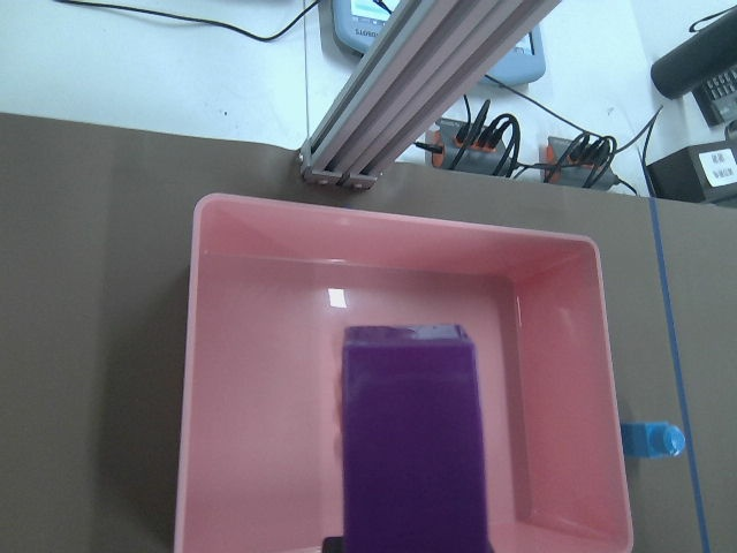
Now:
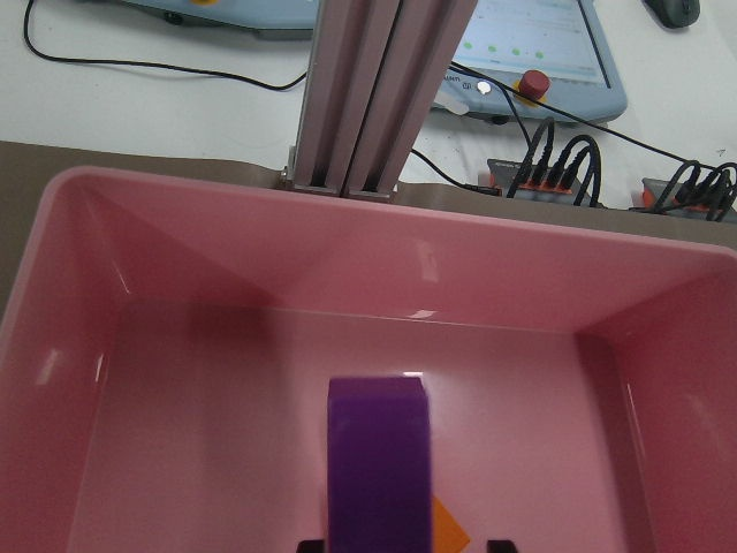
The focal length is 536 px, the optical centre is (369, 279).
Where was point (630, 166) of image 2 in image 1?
[541, 124]
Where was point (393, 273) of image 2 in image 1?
[384, 244]
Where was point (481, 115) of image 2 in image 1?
hidden
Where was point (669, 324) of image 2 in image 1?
[547, 275]
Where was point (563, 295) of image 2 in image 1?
[486, 256]
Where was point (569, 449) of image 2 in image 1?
[478, 348]
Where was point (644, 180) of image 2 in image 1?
[549, 137]
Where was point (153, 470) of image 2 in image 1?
[233, 366]
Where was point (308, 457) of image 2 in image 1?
[325, 357]
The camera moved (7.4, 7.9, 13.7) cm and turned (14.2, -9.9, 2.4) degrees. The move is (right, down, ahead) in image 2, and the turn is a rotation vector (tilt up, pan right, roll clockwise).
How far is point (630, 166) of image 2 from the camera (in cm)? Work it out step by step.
In image 1: (541, 124)
Lens distortion: small
With the camera's turn undone = (541, 124) rotated by (-14.2, 9.9, -2.4) degrees = (636, 246)
Parallax in y = 246 − 166 = 80 px
Pixels from centre = 246 − 279 = -33 px
Depth = (focal length × move down − pixels from centre × move ahead) ÷ parallax = (536 × 7.9 − (-33) × 13.7) ÷ 80 = (4234.4 − (-452.1)) ÷ 80 = 4686.5 ÷ 80 = 58.6 cm
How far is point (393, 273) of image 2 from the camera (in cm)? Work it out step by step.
In image 1: (384, 244)
Lens distortion: small
With the camera's turn undone = (384, 244) rotated by (-14.2, 9.9, -2.4) degrees = (481, 376)
Parallax in y = 376 − 273 = 103 px
Pixels from centre = 376 − 279 = 97 px
Depth = (focal length × move down − pixels from centre × move ahead) ÷ parallax = (536 × 7.9 − 97 × 13.7) ÷ 103 = (4234.4 − 1328.9) ÷ 103 = 2905.5 ÷ 103 = 28.2 cm
